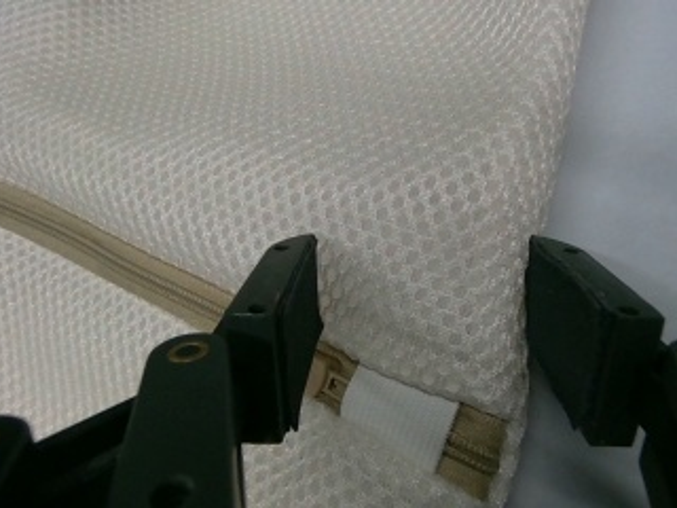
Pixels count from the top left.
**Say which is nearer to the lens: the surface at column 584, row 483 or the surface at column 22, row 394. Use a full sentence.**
Between the surface at column 584, row 483 and the surface at column 22, row 394, the one more in the foreground is the surface at column 584, row 483.

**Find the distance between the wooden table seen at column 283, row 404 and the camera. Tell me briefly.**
I can't find the wooden table in this picture.

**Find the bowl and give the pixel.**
This image doesn't seem to have a bowl in it.

